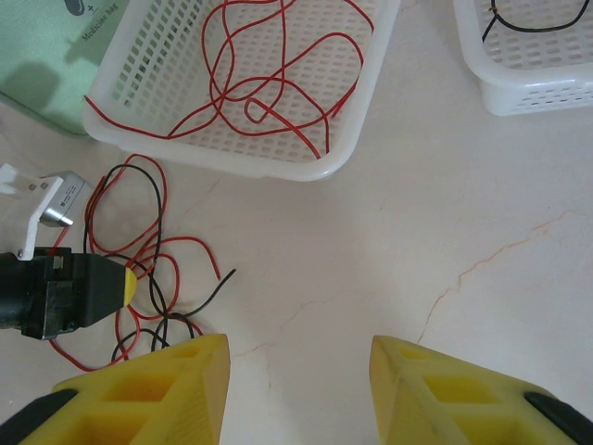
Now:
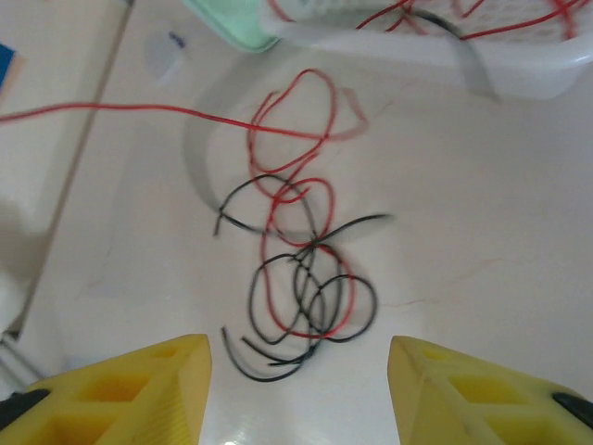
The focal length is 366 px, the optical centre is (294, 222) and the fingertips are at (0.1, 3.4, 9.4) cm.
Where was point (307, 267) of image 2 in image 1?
[161, 338]
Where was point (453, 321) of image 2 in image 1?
[287, 356]
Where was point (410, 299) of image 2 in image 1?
[254, 346]
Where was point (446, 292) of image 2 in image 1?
[279, 334]
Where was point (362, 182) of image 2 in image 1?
[201, 254]
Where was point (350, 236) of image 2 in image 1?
[198, 302]
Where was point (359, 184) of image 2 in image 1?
[199, 257]
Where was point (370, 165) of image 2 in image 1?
[205, 239]
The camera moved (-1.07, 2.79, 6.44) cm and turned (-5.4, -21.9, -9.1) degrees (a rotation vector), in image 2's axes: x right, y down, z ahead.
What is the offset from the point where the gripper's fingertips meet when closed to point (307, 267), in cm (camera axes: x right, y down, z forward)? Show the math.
In image 1: (161, 338)
Lens distortion: small, but the point shifts too little to triangulate reliably
Depth ≈ 33.5 cm
Right of the camera = (x − centre x) × depth ÷ focal length = (307 − 294) × 33.5 ÷ 366 = 1.2 cm
Down from the camera = (y − centre y) × depth ÷ focal length = (267 − 222) × 33.5 ÷ 366 = 4.1 cm
Offset = (right, down, depth) − fingertips = (1.2, 4.1, 33.5) − (0.1, 3.4, 9.4) = (1.1, 0.7, 24.1) cm
Between the fingers? no
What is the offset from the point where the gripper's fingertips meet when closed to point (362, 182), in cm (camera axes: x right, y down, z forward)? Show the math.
In image 1: (201, 254)
Lens distortion: small
With the camera's turn undone = (201, 254) rotated by (5.4, 21.9, 9.1) degrees = (342, 215)
Parallax in y = 215 − 182 = 33 px
Pixels from centre = 215 − 222 = -7 px
Depth = (focal length × move down − pixels from centre × move ahead) ÷ parallax = (366 × 2.79 − (-7) × 6.44) ÷ 33 = (1021.14 − (-45.08)) ÷ 33 = 1066.22 ÷ 33 = 32.3 cm
Right of the camera = (x − centre x) × depth ÷ focal length = (362 − 294) × 32.3 ÷ 366 = 6.0 cm
Down from the camera = (y − centre y) × depth ÷ focal length = (182 − 222) × 32.3 ÷ 366 = -3.5 cm
Offset = (right, down, depth) − fingertips = (6.0, -3.5, 32.3) − (0.1, 3.4, 9.4) = (5.9, -6.9, 22.9) cm
Between the fingers? no
